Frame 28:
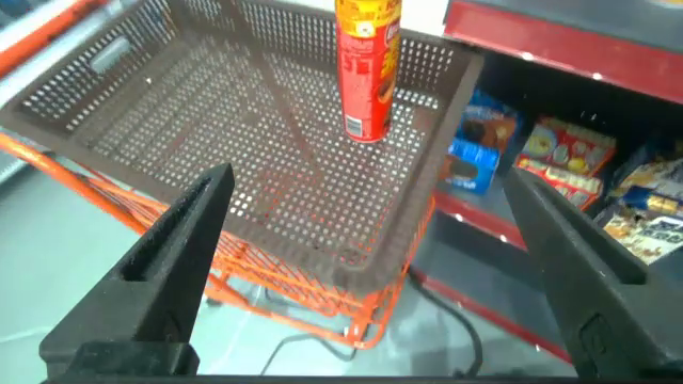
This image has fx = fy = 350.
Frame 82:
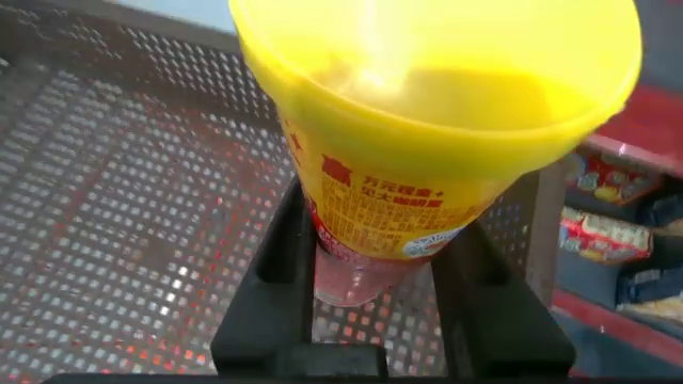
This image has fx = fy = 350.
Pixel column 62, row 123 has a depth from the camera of 329 mm.
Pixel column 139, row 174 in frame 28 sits 419 mm from the camera.
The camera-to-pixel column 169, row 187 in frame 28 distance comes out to 410 mm.
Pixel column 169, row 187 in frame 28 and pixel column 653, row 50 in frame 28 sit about 542 mm from each other.
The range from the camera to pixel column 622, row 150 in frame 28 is 714 mm.
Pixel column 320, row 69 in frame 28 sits 555 mm from the camera.
